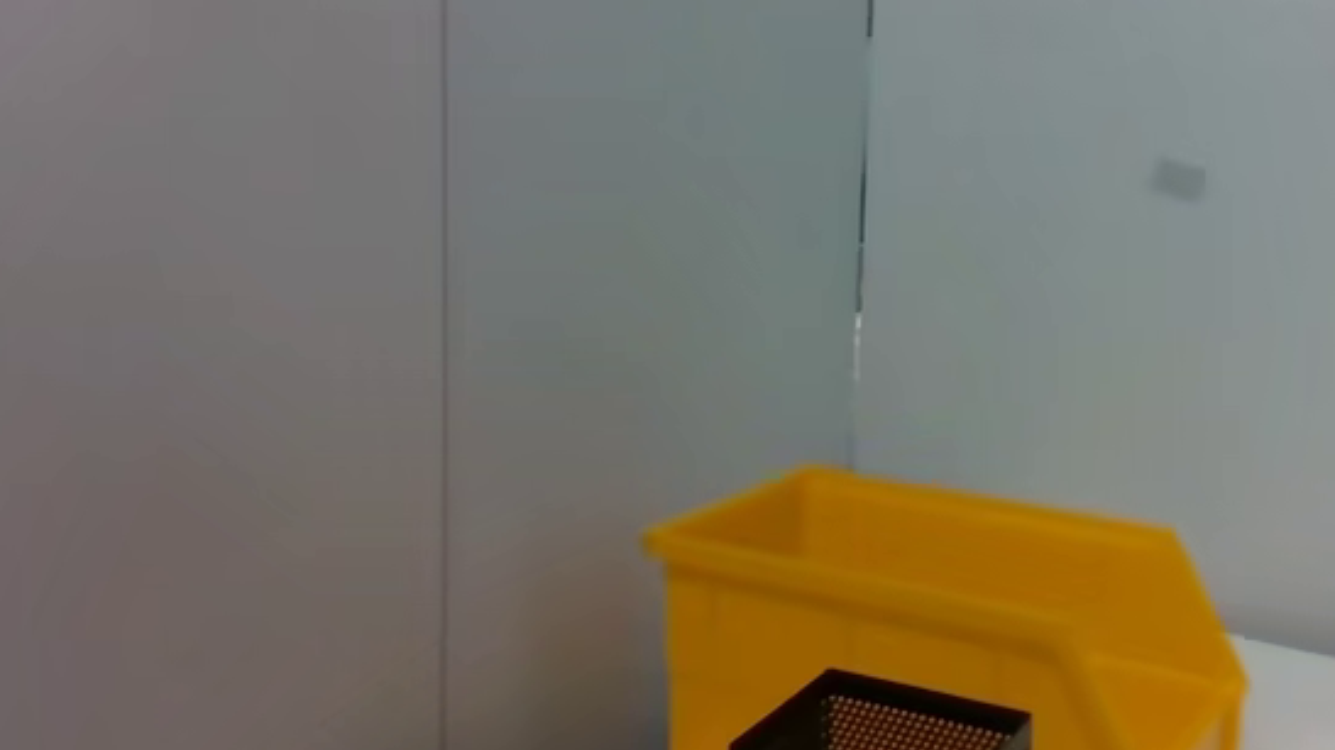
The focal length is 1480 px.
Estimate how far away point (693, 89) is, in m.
0.734
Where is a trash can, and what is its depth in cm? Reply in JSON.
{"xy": [974, 641], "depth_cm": 53.7}
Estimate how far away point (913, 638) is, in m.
0.551
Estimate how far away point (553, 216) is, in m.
0.645
